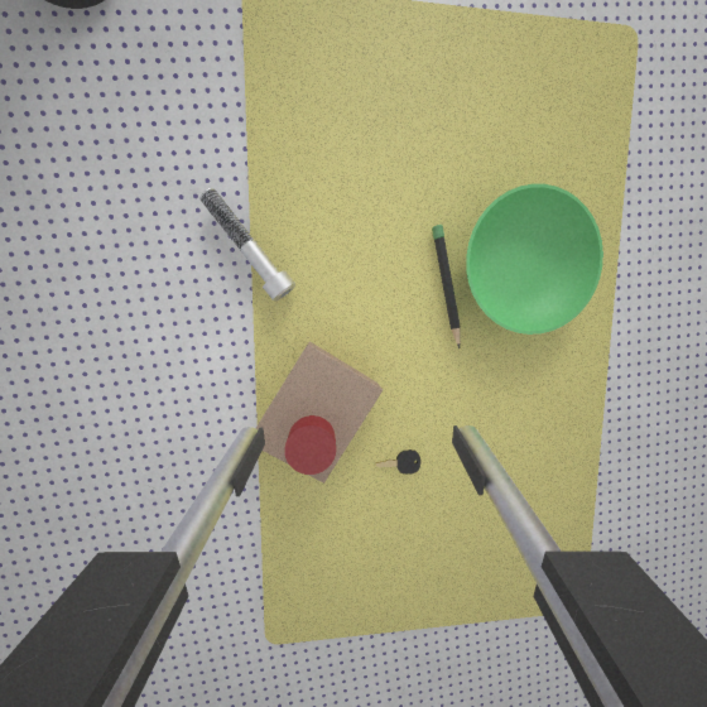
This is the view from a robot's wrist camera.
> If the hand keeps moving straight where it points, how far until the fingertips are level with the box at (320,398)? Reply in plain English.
0.109 metres.
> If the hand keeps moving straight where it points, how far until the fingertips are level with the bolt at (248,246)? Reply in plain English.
0.145 metres.
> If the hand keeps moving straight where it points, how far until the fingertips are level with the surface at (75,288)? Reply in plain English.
0.143 metres.
